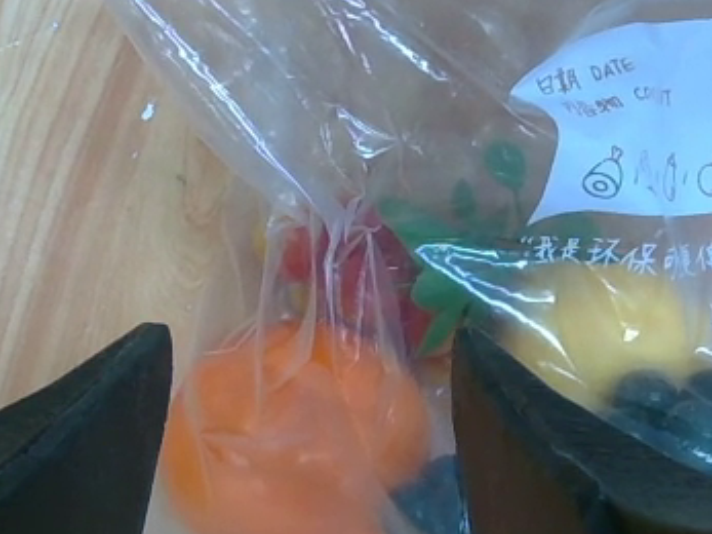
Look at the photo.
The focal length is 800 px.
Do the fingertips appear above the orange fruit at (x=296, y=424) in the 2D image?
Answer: Yes
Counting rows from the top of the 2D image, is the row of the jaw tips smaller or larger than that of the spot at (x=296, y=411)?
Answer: Smaller
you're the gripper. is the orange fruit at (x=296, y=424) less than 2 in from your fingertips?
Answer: No
